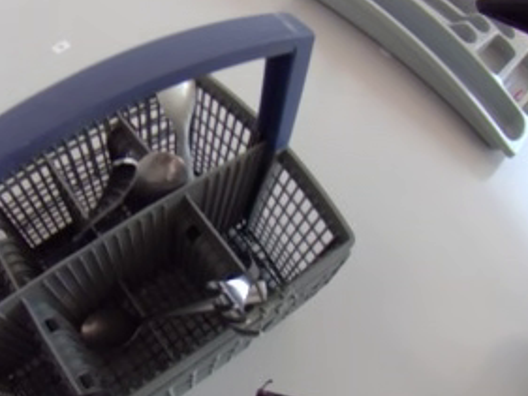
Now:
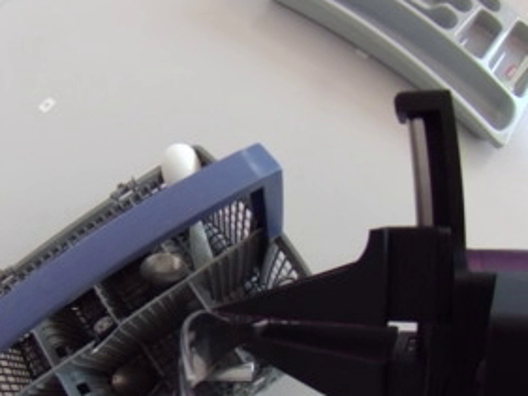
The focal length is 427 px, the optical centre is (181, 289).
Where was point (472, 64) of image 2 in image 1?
[488, 77]
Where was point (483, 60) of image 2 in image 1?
[498, 76]
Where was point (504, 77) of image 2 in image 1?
[514, 97]
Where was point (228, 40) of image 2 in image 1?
hidden
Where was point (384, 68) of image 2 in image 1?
[404, 68]
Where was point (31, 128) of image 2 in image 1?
[39, 66]
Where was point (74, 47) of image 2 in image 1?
out of view
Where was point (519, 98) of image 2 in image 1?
out of view
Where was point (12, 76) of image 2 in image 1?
[26, 16]
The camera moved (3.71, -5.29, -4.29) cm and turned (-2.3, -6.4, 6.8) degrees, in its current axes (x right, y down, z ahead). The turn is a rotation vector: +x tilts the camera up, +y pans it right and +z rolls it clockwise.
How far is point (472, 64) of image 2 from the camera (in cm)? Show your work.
In image 1: (488, 77)
Lens distortion: too large to triangulate
Estimated depth ≈ 35.8 cm
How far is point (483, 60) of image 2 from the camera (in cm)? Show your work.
In image 1: (498, 76)
Lens distortion: too large to triangulate
Estimated depth ≈ 35.5 cm
